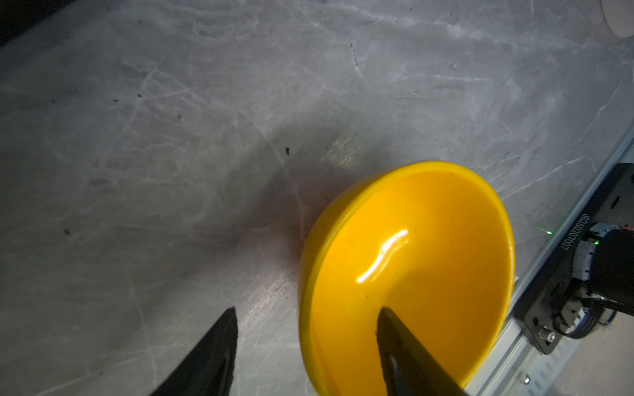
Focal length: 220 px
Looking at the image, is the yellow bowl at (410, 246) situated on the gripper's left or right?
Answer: right
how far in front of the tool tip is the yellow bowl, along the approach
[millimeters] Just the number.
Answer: 50
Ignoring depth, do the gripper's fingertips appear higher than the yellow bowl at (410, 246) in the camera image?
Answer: no
